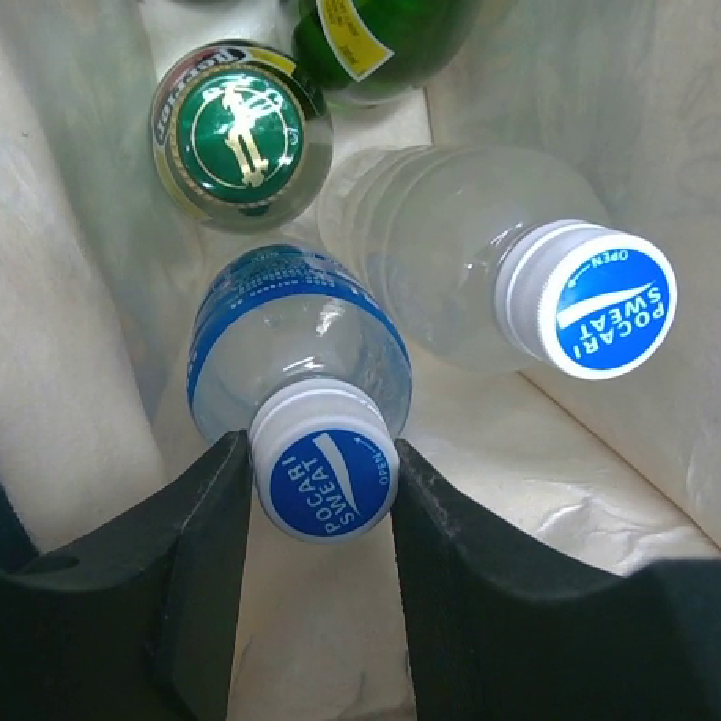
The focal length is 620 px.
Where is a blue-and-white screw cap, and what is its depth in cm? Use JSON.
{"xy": [323, 447], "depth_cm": 12.1}
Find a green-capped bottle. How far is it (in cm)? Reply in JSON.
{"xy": [369, 46], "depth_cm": 18.4}
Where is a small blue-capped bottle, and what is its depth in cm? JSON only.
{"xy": [298, 359], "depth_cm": 15.3}
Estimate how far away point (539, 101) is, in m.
0.206
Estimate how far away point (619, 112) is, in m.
0.167
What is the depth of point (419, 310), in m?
0.166
